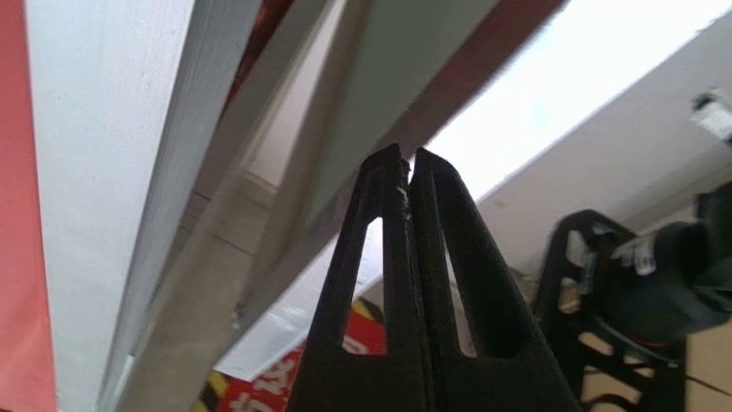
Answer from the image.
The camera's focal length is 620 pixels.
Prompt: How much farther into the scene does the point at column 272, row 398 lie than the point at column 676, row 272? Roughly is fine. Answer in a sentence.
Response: The point at column 272, row 398 sits 91 cm further back.

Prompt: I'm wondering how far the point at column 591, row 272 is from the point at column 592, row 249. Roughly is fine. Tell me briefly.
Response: Around 2 cm.

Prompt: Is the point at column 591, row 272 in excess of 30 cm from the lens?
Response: yes

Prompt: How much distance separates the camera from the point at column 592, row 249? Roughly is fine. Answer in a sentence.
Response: Its depth is about 54 cm.

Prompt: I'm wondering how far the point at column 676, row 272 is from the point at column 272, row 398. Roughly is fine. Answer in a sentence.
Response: It comes to 108 cm.

